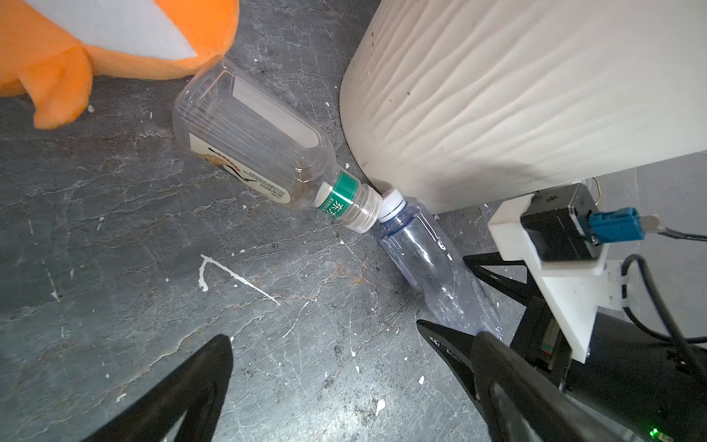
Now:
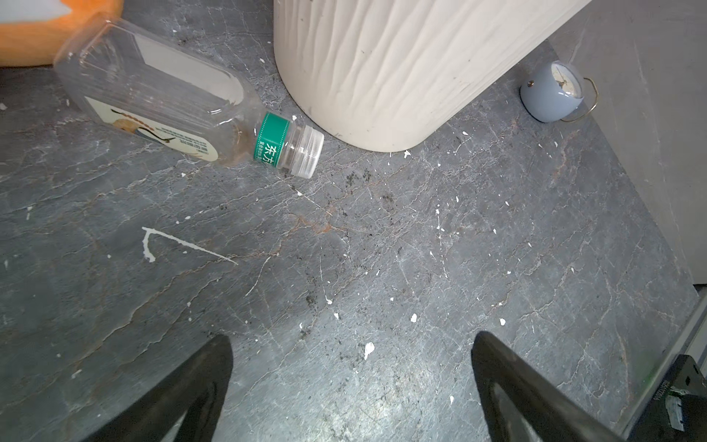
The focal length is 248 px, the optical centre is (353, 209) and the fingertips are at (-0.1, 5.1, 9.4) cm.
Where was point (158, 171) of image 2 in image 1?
[223, 199]
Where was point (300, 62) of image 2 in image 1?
[372, 127]
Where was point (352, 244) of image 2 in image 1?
[380, 299]
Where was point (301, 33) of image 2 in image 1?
[385, 108]
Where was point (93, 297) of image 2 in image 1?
[147, 320]
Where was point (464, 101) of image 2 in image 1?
[509, 194]
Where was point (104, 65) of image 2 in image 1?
[210, 106]
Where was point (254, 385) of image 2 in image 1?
[278, 429]
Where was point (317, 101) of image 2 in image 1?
[377, 162]
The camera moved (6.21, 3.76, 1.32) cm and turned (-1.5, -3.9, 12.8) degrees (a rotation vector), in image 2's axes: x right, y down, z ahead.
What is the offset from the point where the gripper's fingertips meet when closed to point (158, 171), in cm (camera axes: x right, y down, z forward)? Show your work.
Match in image 1: (223, 199)
Lens distortion: small
Without the rotation = (223, 199) rotated by (1.5, 3.9, -12.8) degrees = (244, 219)
Shift in x = 244 - 158 = 86 px
Pixels from centre = 244 - 353 = -109 px
Depth = (focal length × move right - pixels from centre × move ahead) / shift = (248 × 6.21 - (-109) × 1.32) / 86 = (1540.08 - (-143.88)) / 86 = 1683.96 / 86 = 19.6 cm
Right of the camera ≈ -15.5 cm
Down from the camera ≈ -2.8 cm
From the fingertips = (right, down, depth) - fingertips = (-15.5, -2.8, 19.6) - (-0.1, 5.1, 9.4) = (-15.4, -7.9, 10.2) cm
Is that point where the fingertips would close? no
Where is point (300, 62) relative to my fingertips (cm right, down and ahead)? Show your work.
Match in image 1: (372, 127)
Lens distortion: small
Without the rotation = (372, 127) rotated by (1.5, 3.9, -12.8) degrees = (369, 115)
Shift in x = 369 - 300 = 69 px
Pixels from centre = 369 - 353 = 16 px
Depth = (focal length × move right - pixels from centre × move ahead) / shift = (248 × 6.21 - 16 × 1.32) / 69 = (1540.08 - 21.12) / 69 = 1518.96 / 69 = 22.0 cm
Right of the camera ≈ -4.8 cm
Down from the camera ≈ -12.2 cm
From the fingertips = (right, down, depth) - fingertips = (-4.8, -12.2, 22.0) - (-0.1, 5.1, 9.4) = (-4.7, -17.3, 12.6) cm
Is that point where the fingertips would close? no
